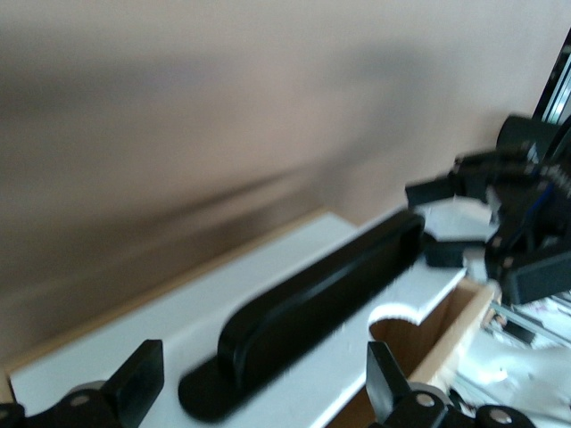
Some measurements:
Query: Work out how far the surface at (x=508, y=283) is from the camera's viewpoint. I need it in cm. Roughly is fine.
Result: Roughly 25 centimeters.
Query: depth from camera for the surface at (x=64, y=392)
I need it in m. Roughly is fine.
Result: Roughly 0.23 meters.
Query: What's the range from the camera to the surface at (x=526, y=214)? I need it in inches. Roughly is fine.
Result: Roughly 11 inches.
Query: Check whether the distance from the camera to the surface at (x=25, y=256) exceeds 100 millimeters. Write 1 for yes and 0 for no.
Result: 1
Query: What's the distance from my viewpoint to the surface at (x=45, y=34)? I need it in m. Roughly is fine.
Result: Roughly 0.18 meters.
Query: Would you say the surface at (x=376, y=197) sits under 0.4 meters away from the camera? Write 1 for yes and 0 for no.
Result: 0
